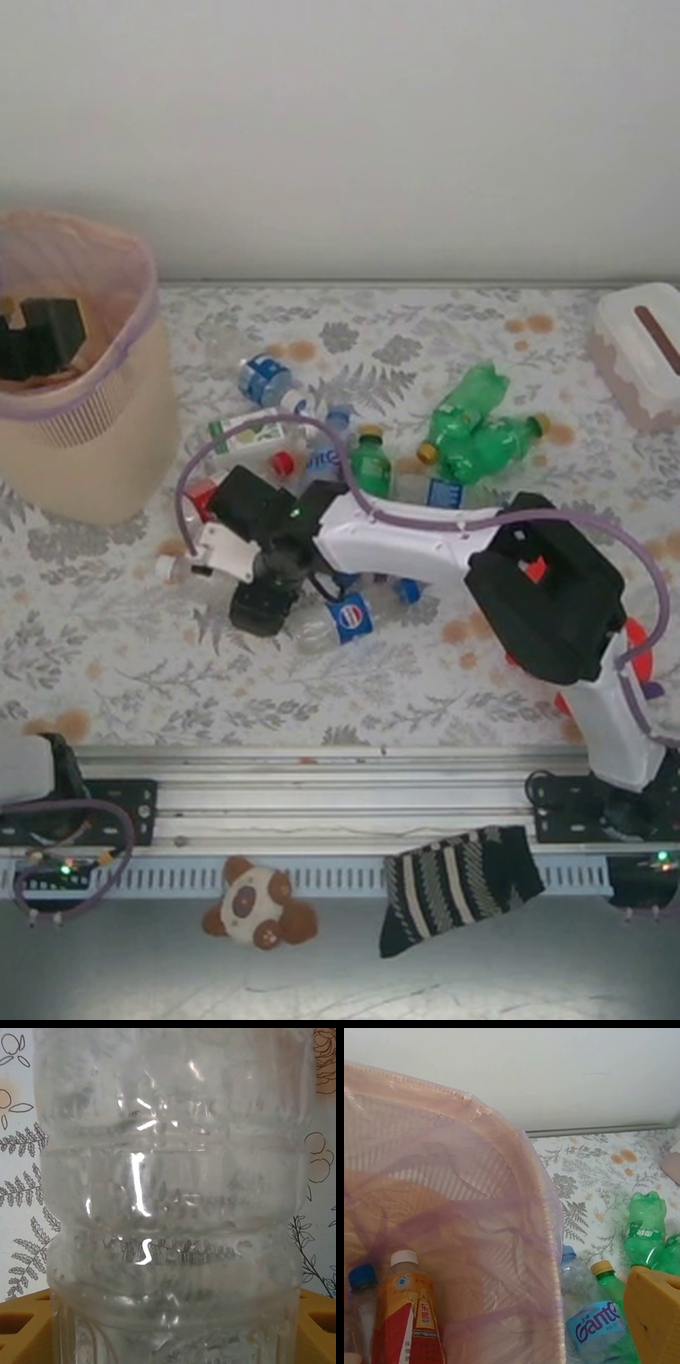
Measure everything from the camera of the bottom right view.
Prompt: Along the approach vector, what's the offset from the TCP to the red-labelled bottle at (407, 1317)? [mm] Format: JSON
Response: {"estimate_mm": 141}

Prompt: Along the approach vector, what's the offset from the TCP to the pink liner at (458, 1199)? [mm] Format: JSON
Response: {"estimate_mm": 168}

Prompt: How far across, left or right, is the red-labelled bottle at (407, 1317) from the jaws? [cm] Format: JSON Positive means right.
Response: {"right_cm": -6.1}

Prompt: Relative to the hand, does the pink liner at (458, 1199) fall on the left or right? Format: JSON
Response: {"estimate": "left"}

